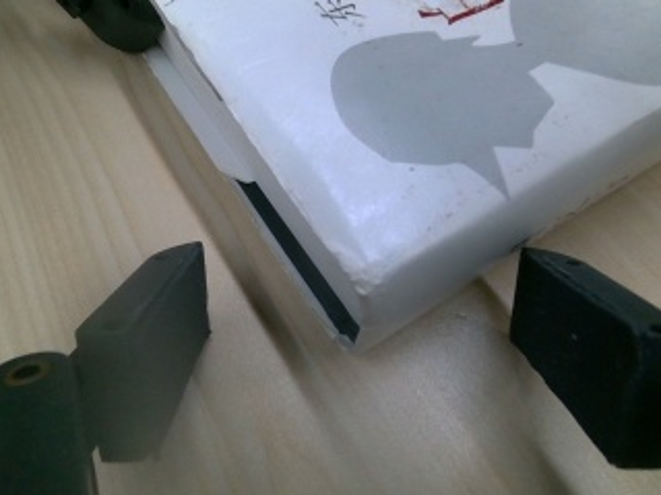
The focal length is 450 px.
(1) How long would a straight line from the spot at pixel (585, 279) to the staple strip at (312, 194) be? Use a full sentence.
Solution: I don't see the staple strip anywhere in the frame.
(2) Range to the spot at pixel (302, 413)? Use a full sentence.
Solution: The estimated depth of the spot at pixel (302, 413) from the camera is 9.6 centimeters.
(3) What's the camera's distance to the spot at pixel (395, 100)? Use a full sentence.
Solution: The spot at pixel (395, 100) lies at roughly 7.4 centimeters from the camera.
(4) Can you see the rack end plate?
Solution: Nope
